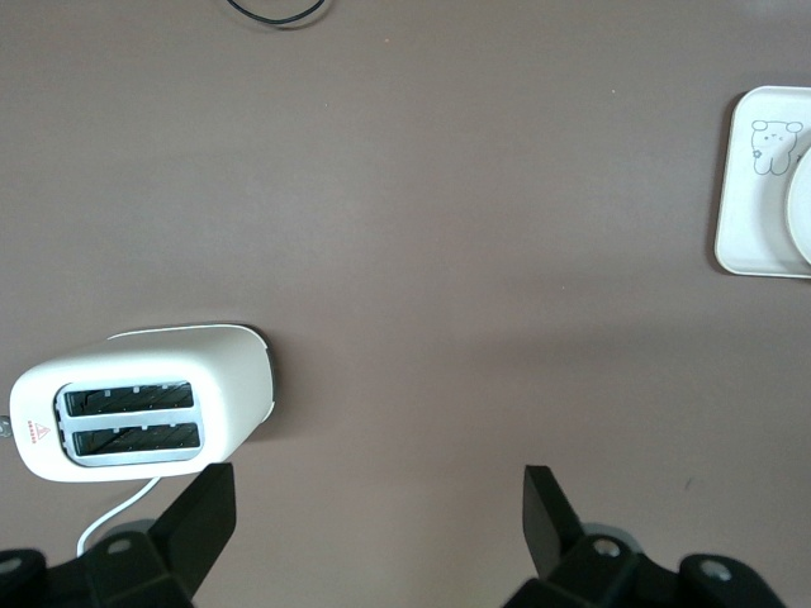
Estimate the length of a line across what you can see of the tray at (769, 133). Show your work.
Real span ≈ 22.2 cm
Opposite edges: (763, 88), (763, 275)
Apparent span = 275 - 88 = 187 px
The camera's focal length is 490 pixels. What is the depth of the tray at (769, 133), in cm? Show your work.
Depth = focal length × real span / apparent span = 490 × 22.2 / 187 = 58.2 cm
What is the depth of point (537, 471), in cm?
14.3
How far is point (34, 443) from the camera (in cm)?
47.7
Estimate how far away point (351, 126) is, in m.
0.594
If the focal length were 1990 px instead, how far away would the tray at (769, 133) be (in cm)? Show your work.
Depth = focal length × real span / apparent span = 1990 × 22.2 / 187 = 236.2 cm
